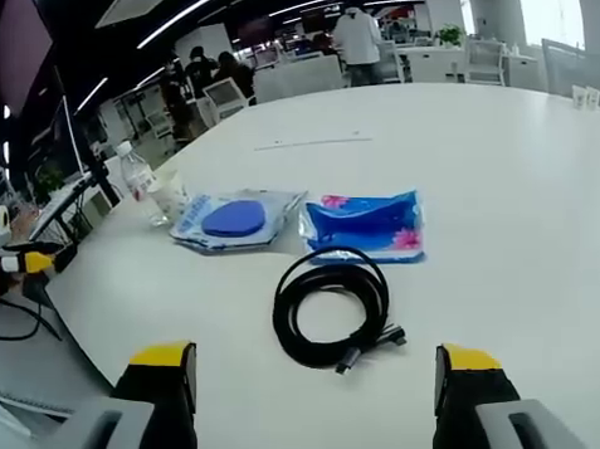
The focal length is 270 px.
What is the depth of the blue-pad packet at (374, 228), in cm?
30.8
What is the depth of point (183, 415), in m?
0.062
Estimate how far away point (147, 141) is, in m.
3.987
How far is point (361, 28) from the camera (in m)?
2.011
